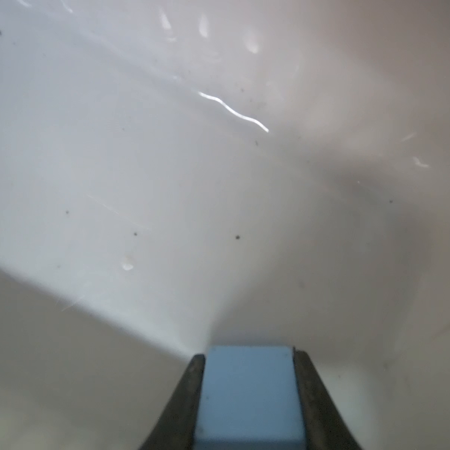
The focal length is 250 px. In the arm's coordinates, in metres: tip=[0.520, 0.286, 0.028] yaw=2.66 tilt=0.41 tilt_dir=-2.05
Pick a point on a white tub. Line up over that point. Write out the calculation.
White tub: at (174, 177)
Spot straight below the gripper: (250, 367)
Gap right in the picture: about -0.028 m
Gap up in the picture: about 0.067 m
Picture right, in the arm's axes = (cos(yaw), sin(yaw)) = (cos(2.66), sin(2.66)) = (-0.886, 0.463)
Picture up, in the arm's axes = (-sin(yaw), cos(yaw)) = (-0.463, -0.886)
Move = gap right * picture right + gap up * picture up = -0.028 * (-0.886, 0.463) + 0.067 * (-0.463, -0.886) = (-0.006, -0.072) m
New position = tip + move = (0.520, 0.286) + (-0.006, -0.072) = (0.514, 0.214) m
Length of the move = sqrt((-0.006)^2 + (-0.072)^2) = 0.072 m
Already lined up (within 0.02 m)? 0.072 >= 0.02, so no
